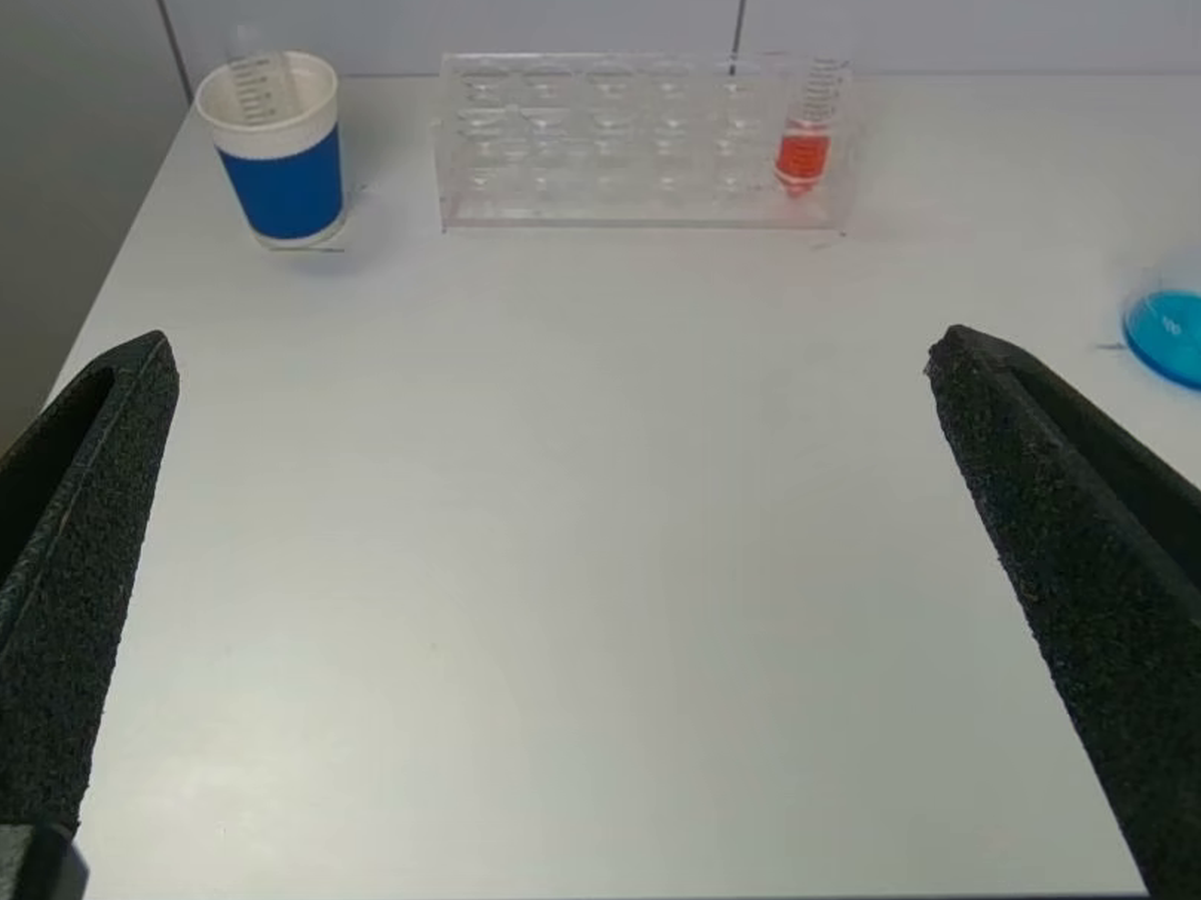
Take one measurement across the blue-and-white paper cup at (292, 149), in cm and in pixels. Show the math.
True span ≈ 6.7 cm
Opposite edges: (218, 153), (338, 147)
Span in the image = √((338 - 218)² + (153 - 147)²) = 120 px
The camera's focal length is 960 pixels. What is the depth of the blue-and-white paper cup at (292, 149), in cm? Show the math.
Depth = focal length × true span / span in the image = 960 × 6.7 / 120 = 53.6 cm
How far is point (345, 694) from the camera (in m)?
0.390
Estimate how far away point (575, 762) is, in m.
0.366
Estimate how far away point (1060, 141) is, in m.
0.613
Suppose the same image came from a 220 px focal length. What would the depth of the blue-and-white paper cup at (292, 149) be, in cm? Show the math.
Depth = focal length × true span / span in the image = 220 × 6.7 / 120 = 12.3 cm
